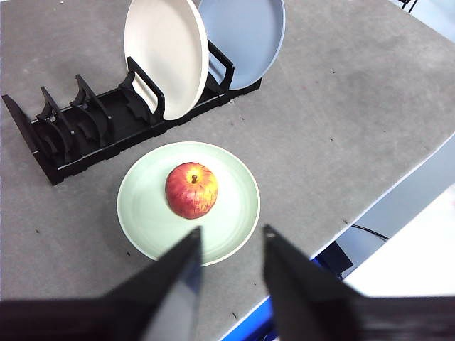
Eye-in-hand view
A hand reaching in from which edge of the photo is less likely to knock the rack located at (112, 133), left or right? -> right
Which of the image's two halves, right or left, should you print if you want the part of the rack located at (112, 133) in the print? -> left
